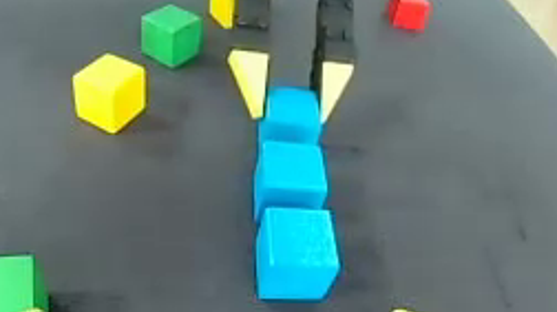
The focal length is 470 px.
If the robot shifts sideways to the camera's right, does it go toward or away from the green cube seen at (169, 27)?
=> away from
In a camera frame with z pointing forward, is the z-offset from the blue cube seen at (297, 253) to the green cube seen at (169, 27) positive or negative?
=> positive
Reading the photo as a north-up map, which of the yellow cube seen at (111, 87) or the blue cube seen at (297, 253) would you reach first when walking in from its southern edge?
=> the blue cube
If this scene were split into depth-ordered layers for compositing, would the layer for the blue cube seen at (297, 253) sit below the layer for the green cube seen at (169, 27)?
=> no
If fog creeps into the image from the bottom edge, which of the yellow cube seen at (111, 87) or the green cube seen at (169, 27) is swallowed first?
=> the yellow cube
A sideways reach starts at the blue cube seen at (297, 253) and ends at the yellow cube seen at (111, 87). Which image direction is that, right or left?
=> left
